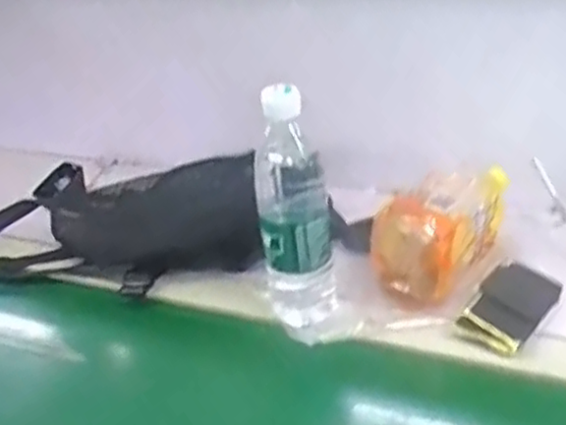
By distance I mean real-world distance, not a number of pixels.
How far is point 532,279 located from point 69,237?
1.929 ft

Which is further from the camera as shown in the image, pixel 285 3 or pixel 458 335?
pixel 285 3

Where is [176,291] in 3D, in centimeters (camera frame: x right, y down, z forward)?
(-11.3, 8.4, 76.7)

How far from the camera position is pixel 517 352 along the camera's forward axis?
617 mm

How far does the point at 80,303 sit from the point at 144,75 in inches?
11.99

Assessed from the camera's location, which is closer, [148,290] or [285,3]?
[148,290]

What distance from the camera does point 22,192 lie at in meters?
1.00

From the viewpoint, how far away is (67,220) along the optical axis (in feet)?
3.04

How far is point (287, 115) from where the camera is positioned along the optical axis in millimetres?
617

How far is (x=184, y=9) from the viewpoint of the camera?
891 millimetres

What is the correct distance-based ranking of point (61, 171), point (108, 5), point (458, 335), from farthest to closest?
point (61, 171), point (108, 5), point (458, 335)

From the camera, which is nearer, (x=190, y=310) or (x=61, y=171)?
(x=190, y=310)

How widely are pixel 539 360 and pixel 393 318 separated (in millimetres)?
136

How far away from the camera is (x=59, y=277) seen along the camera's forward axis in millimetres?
817

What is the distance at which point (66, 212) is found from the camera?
0.92 m

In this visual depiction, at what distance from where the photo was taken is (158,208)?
1.01 m

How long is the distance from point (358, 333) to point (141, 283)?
25.2 centimetres

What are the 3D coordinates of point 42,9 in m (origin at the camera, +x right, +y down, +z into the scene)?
(-0.198, -0.167, 0.598)

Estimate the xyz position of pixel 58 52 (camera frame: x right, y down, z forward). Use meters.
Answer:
(-0.213, -0.152, 0.690)

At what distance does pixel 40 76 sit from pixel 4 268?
23.9 cm

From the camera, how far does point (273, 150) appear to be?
0.63m

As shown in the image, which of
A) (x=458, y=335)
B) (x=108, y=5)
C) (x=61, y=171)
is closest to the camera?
(x=458, y=335)

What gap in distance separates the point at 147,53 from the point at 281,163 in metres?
0.34
